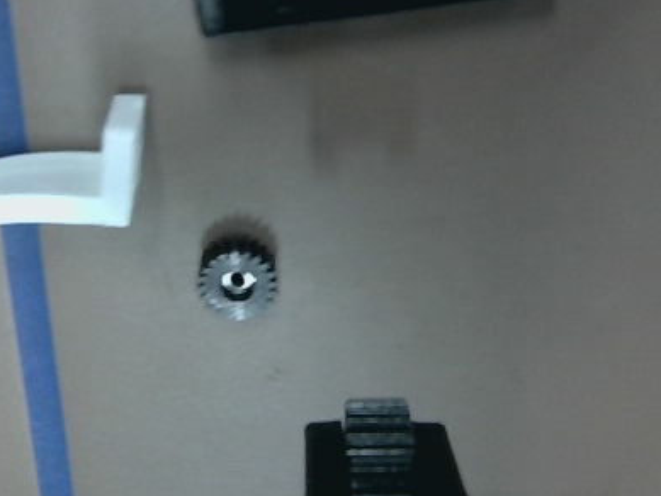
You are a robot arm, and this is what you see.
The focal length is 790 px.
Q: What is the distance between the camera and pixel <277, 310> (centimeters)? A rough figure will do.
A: Maybe 21 centimeters.
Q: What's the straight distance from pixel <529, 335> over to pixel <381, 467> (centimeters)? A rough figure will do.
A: roughly 10 centimeters
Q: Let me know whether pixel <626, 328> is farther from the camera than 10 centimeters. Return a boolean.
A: True
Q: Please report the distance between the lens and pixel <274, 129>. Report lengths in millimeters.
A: It's 193 millimeters away.
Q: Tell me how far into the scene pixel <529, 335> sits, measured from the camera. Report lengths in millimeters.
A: It's 227 millimeters away.
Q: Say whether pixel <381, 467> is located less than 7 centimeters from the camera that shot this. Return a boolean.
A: False
